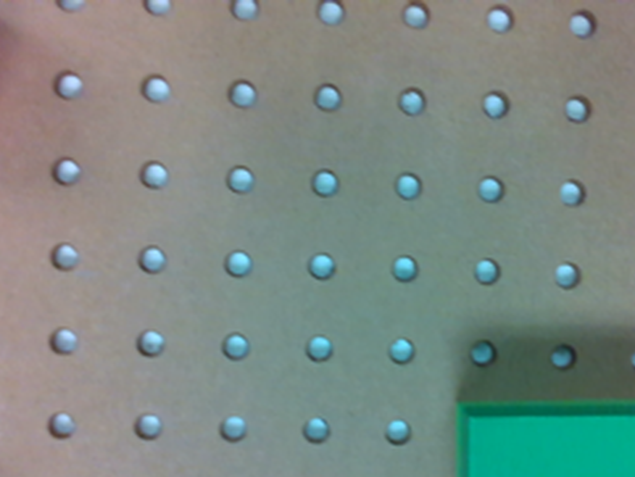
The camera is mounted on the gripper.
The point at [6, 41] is 0.0 inches above the table.
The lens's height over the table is 9.8 inches.
